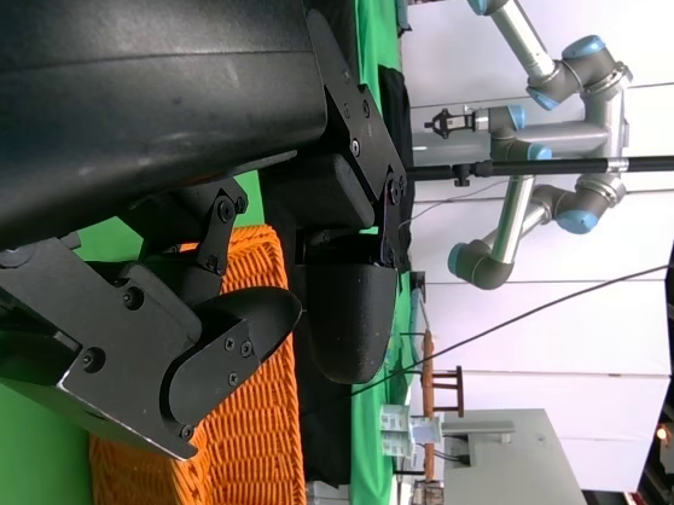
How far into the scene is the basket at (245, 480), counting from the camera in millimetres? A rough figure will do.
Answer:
438 mm.
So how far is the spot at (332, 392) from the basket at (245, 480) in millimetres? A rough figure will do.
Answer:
487 mm.
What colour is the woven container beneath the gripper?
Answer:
Orange.
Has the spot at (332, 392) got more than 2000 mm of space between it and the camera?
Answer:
No.
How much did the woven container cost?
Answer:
I can't tell its price from the photo.
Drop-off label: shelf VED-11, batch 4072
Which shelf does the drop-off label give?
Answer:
Shelf VED-11.
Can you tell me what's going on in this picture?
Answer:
A black robot gripper is seen up close over a green surface with a woven container, while grey and blue robot arms stand against a white wall in the background of this sideways view.
